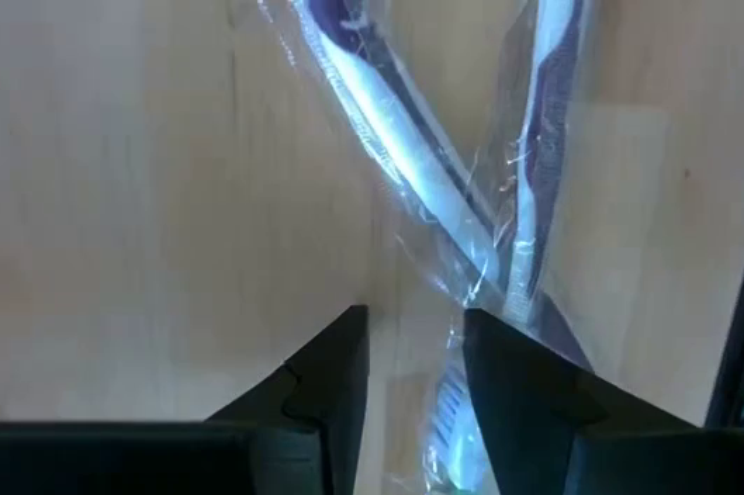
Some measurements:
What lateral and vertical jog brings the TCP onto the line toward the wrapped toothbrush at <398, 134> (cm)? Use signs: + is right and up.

(-0.5, 4.7)

